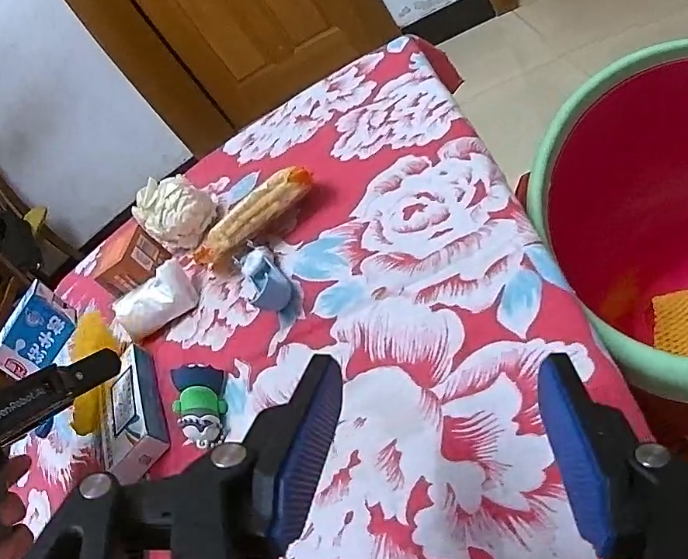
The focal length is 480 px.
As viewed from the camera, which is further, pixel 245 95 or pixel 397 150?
pixel 245 95

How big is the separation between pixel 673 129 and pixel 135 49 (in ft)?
6.27

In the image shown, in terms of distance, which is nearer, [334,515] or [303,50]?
[334,515]

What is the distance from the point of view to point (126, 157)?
1.91 m

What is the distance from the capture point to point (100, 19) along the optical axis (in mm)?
1451

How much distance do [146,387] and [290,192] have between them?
0.16 metres

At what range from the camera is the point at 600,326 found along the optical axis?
190 millimetres

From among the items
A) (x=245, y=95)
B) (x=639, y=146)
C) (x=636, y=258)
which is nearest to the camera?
(x=639, y=146)

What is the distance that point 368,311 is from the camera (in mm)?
230

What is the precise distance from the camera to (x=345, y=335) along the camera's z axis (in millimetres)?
230

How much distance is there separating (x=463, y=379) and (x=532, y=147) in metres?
1.00

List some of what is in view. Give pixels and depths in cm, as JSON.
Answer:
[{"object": "flowered tablecloth", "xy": [429, 248], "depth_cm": 23.0}]

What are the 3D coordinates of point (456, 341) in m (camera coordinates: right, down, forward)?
(0.045, 0.026, 0.191)

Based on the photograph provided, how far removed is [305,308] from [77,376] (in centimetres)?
14.6

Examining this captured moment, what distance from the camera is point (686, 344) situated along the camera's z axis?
0.35 meters

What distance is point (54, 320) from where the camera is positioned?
45.2 centimetres

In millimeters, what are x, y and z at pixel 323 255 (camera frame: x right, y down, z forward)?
(-12, -14, 278)

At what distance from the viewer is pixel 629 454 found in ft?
0.24
